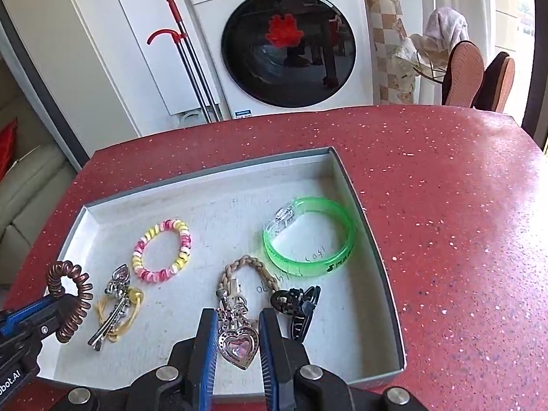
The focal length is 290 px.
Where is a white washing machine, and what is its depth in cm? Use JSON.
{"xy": [281, 18], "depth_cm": 76.3}
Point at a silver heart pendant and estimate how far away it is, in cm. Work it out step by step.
Position in the image: (237, 345)
Edges: (228, 361), (248, 326)
Apparent size = sqrt((248 - 228)^2 + (361 - 326)^2) = 40 px
Actual size: about 1.9 cm
Distance from the camera = focal length * actual size / apparent size = 290 * 1.9 / 40 = 13.8 cm
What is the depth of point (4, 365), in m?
0.10
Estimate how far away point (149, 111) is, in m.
1.00
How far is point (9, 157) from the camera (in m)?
1.02
